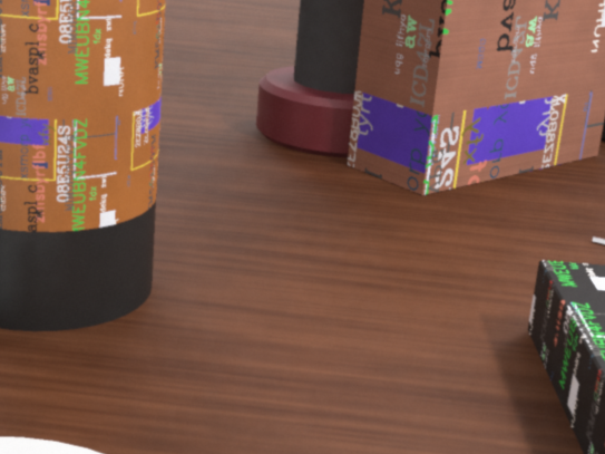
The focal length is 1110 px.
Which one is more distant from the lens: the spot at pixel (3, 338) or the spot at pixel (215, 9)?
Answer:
The spot at pixel (215, 9)
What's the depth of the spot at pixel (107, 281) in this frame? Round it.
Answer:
42 centimetres
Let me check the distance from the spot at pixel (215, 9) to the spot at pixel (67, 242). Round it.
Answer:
73 centimetres
